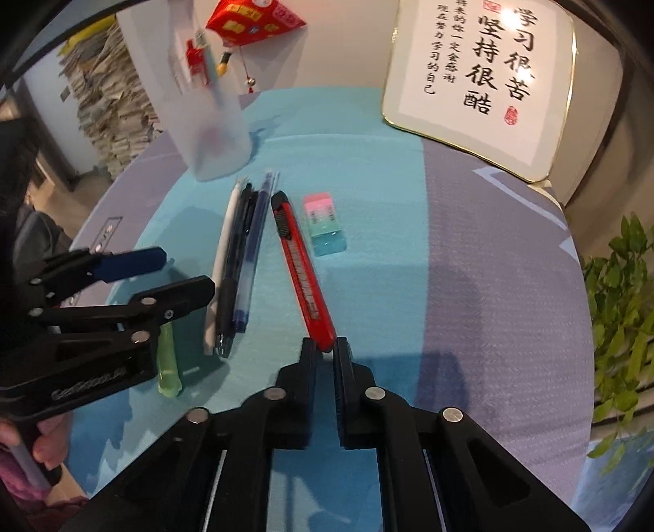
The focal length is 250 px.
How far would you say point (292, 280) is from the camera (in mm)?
151

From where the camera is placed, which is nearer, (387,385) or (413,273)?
(387,385)

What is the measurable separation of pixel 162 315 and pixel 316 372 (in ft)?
0.271

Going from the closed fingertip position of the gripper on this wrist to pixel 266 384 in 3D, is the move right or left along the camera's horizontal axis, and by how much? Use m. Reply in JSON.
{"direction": "left", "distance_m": 0.032}

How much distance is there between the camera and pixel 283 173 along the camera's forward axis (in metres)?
0.205

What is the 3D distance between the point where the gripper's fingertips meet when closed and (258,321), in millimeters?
43

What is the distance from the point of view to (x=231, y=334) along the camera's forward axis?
136 millimetres

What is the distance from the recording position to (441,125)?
19.9 centimetres

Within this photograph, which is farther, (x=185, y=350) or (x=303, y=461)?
(x=185, y=350)

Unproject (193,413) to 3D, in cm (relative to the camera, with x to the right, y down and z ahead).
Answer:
(-4.1, 4.2, 6.3)

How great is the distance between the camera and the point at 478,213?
163 mm

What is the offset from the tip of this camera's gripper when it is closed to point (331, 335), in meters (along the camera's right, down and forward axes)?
(0.002, -0.007, 0.000)

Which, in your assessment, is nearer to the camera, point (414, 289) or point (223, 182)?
point (414, 289)

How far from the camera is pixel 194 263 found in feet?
0.550

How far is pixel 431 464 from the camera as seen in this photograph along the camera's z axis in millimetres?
61

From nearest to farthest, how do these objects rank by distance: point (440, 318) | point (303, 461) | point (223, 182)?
point (303, 461)
point (440, 318)
point (223, 182)

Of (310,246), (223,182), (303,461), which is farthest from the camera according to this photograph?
(223,182)

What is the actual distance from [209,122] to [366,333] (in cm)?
20.4

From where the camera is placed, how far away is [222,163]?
8.08 inches

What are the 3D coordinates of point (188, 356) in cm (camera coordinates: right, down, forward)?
(-8.4, 4.7, 13.3)

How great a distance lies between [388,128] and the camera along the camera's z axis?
230 millimetres

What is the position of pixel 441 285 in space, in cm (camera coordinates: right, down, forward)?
(6.9, 0.4, 13.9)

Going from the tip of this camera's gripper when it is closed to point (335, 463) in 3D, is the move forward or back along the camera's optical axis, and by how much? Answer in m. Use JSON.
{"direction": "back", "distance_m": 0.030}

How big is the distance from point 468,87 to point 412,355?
24.6 cm

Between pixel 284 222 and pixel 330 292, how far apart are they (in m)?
0.058

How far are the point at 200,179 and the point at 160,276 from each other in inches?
4.33

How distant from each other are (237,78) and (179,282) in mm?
676
